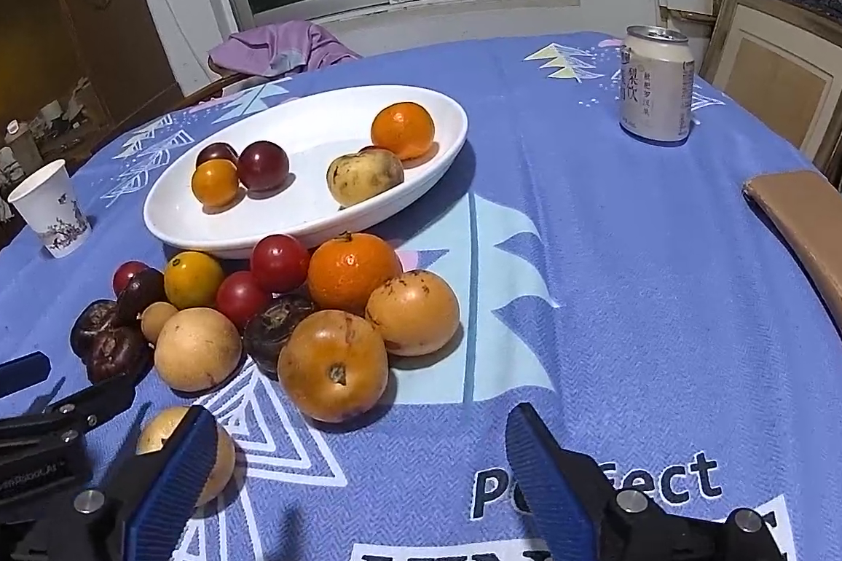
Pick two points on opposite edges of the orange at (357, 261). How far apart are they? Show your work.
True size: about 4.3 cm
Edges: (317, 306), (379, 238)
Size in the image = sqrt((379 - 317)^2 + (306 - 238)^2) = 92 px
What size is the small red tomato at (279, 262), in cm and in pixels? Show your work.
True size: about 2.9 cm
Edges: (274, 292), (284, 235)
Size in the image = sqrt((284 - 274)^2 + (292 - 235)^2) = 58 px
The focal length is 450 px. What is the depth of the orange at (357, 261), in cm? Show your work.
Depth = focal length * true size / size in the image = 450 * 4.3 / 92 = 21.0 cm
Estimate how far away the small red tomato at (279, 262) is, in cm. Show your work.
Depth = focal length * true size / size in the image = 450 * 2.9 / 58 = 22.5 cm
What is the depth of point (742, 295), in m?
0.169
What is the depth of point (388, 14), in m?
1.224
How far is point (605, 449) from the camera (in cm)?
14.1
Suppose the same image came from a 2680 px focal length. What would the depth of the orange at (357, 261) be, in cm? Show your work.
Depth = focal length * true size / size in the image = 2680 * 4.3 / 92 = 125.3 cm
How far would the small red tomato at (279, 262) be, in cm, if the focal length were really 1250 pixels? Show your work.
Depth = focal length * true size / size in the image = 1250 * 2.9 / 58 = 62.5 cm
